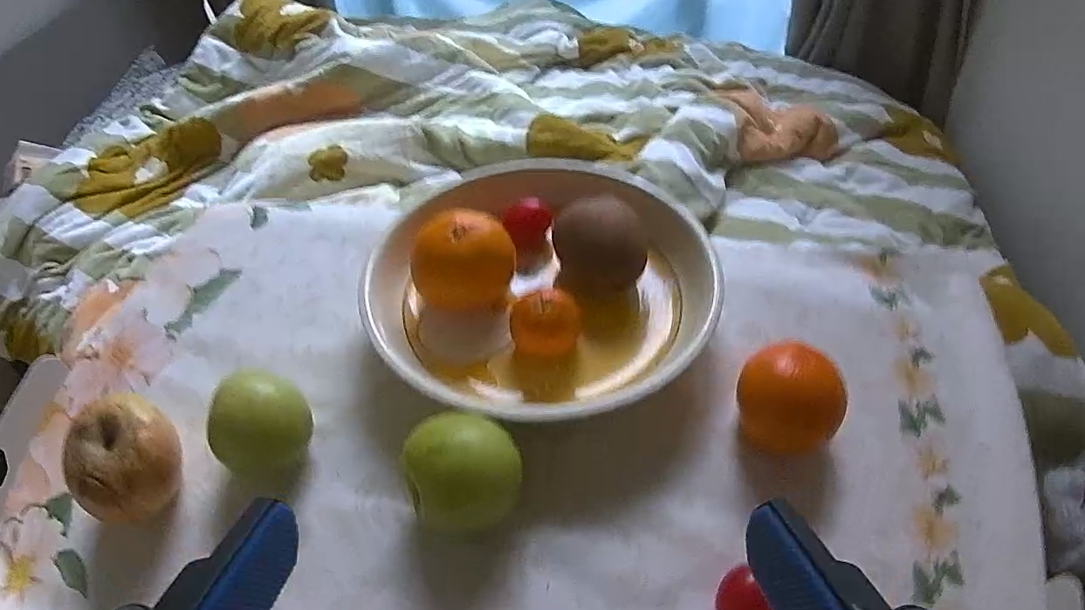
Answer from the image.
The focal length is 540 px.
Moving a pointer leftward across the image, is the green apple reached after the red tomato at (741, 598)? yes
Assuming x increases rightward, does the red tomato at (741, 598) have a smaller x-coordinate than the image's centre pixel? no
